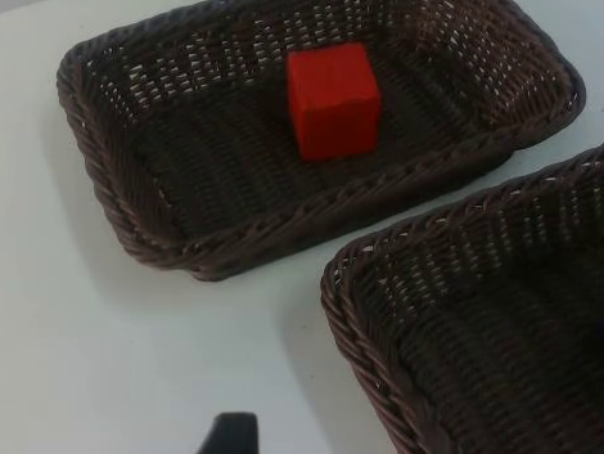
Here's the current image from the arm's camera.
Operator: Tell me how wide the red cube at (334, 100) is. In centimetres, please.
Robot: ~5.8 cm
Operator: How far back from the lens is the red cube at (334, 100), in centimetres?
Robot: ~47.4 cm
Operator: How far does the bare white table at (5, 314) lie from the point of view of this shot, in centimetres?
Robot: ~48.1 cm
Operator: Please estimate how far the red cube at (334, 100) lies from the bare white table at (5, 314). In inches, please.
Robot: ~9.3 in
